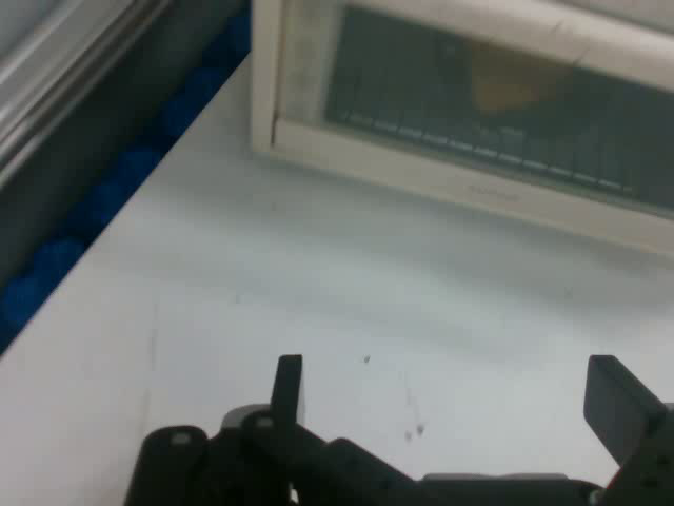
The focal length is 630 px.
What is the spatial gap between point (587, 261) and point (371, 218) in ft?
0.647

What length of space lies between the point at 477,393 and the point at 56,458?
1.027 ft

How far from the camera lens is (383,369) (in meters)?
0.504

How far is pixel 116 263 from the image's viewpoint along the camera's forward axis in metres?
0.509

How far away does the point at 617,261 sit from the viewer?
22.66 inches

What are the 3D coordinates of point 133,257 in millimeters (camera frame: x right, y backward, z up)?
(-164, -513, -4)

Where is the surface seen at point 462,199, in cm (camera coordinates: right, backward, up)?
(10.7, -54.3, 4.5)

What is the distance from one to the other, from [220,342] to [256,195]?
13.6cm

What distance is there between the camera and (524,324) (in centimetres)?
53.7

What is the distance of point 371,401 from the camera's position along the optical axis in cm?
49.2

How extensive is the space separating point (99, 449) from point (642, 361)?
1.421 feet

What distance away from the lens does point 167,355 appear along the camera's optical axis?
19.00 inches

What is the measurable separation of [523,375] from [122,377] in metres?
0.312

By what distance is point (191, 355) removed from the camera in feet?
1.592

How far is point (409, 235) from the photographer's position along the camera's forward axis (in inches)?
22.00

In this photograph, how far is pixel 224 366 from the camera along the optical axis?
1.590ft

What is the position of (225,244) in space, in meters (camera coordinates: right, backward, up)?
(-0.094, -0.533, 0.007)

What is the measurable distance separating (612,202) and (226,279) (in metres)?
0.320
